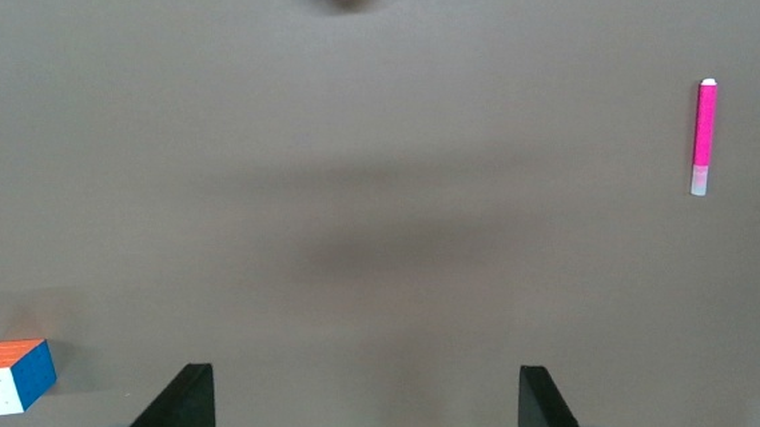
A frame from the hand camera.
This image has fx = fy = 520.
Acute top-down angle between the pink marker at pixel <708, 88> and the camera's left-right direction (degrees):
83
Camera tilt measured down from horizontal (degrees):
70
